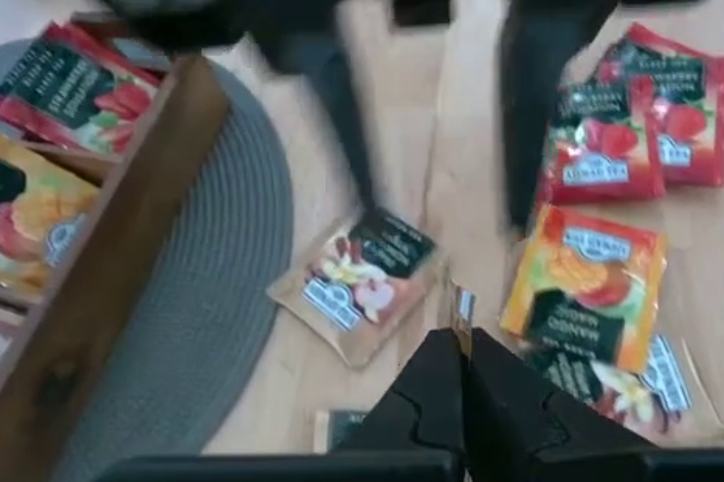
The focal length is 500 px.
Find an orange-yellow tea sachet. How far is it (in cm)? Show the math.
Location: (583, 293)
Endpoints: (519, 266), (656, 306)
Apparent size = √((656 - 519)² + (306 - 266)²) = 143 px
Physical size ≈ 6.5 cm
Distance from the camera = focal length · physical size / apparent size = 500 · 6.5 / 143 = 22.7 cm
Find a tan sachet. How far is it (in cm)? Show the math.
Location: (360, 279)
Endpoints: (315, 330), (407, 225)
Apparent size = √((407 - 315)² + (330 - 225)²) = 140 px
Physical size ≈ 7.2 cm
Distance from the camera = focal length · physical size / apparent size = 500 · 7.2 / 140 = 25.7 cm
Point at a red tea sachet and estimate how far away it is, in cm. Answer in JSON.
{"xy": [602, 157], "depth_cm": 26.4}
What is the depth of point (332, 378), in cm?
23.8
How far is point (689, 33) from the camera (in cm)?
30.8
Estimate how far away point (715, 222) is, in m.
0.251
